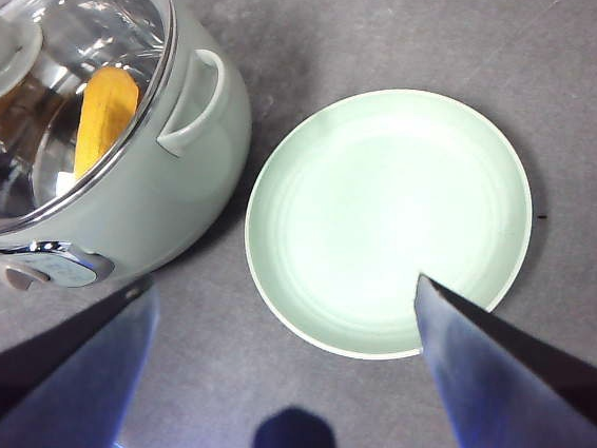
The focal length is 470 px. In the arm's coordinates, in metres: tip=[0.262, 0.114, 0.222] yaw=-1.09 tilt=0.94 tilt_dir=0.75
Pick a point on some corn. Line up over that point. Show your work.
Corn: at (108, 118)
Going straight down, the gripper lands at: (395, 389)
Gap right in the image ≈ -0.199 m
Gap up in the image ≈ 0.204 m
Image right, in the arm's axes = (cos(yaw), sin(yaw)) = (cos(-1.09), sin(-1.09)) = (0.462, -0.887)
Image up, in the arm's axes = (-sin(yaw), cos(yaw)) = (0.887, 0.462)
Move = gap right × image right + gap up × image up = -0.199 × (0.462, -0.887) + 0.204 × (0.887, 0.462) = (0.089, 0.271) m
Target = tip + move = (0.262, 0.114) + (0.089, 0.271) = (0.351, 0.385) m
Distance to move = √(0.089² + 0.271²) = 0.285 m
Lined up before the move (within 0.02 m)? 0.285 ≥ 0.02, so no
